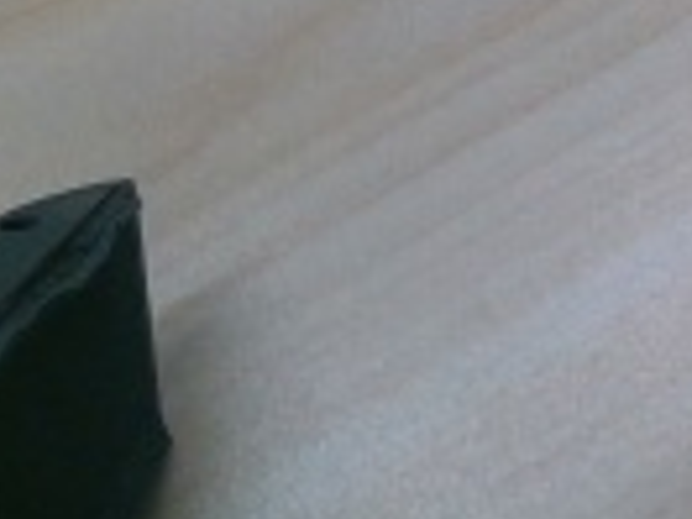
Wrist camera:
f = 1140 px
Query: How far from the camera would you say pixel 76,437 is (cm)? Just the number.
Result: 8.0
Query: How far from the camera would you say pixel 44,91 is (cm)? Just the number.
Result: 12.5
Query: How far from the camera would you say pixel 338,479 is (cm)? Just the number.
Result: 10.4
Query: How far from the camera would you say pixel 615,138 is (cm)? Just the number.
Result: 11.5
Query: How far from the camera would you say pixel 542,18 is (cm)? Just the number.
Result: 12.2
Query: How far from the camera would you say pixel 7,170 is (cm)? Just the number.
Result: 12.2
